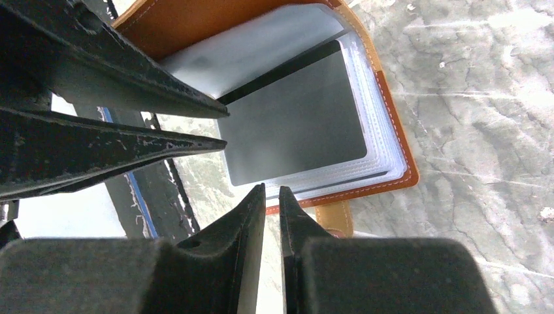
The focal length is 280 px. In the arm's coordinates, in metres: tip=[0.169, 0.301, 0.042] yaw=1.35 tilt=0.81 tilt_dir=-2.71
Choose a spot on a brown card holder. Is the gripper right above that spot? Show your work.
Brown card holder: at (164, 25)
Going straight down, the gripper lands at: (300, 175)
Error right in the picture ≈ -0.023 m
Error up in the picture ≈ 0.078 m
Picture right, in the arm's axes = (cos(yaw), sin(yaw)) = (cos(1.35), sin(1.35)) = (0.219, 0.976)
Picture up, in the arm's axes = (-sin(yaw), cos(yaw)) = (-0.976, 0.219)
Move = error right · picture right + error up · picture up = -0.023 · (0.219, 0.976) + 0.078 · (-0.976, 0.219) = (-0.081, -0.005) m
Target = tip + move = (0.169, 0.301) + (-0.081, -0.005) = (0.088, 0.296) m
Length of the move = √((-0.081)² + (-0.005)²) = 0.081 m
Lined up (within 0.02 m)? 0.081 ≥ 0.02, so no
